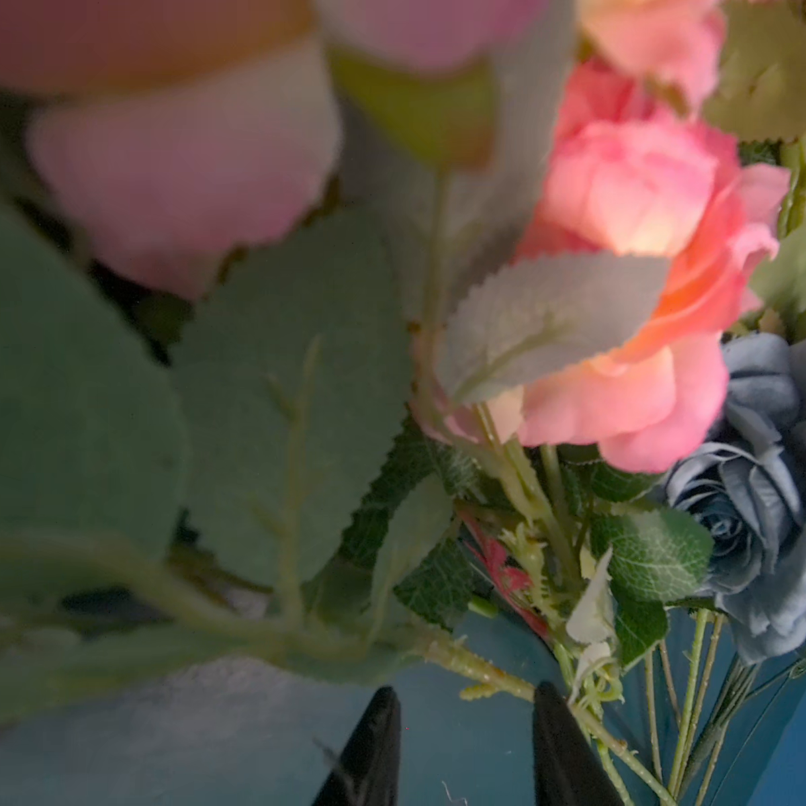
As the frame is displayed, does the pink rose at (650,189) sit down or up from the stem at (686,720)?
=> up
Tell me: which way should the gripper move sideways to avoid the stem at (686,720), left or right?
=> left
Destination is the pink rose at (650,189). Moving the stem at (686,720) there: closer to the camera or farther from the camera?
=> closer
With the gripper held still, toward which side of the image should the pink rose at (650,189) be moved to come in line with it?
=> left
